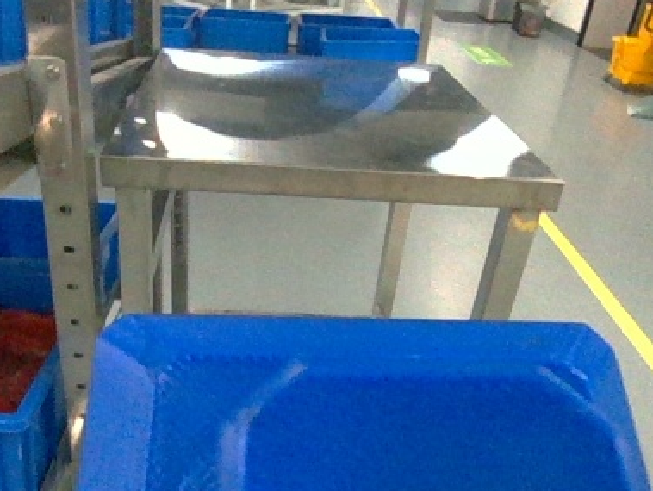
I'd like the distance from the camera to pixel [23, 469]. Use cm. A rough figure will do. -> 80
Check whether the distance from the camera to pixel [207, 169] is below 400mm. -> nope
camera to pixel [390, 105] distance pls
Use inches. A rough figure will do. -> 44
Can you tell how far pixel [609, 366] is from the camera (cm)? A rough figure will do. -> 7
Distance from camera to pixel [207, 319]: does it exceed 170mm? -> nope
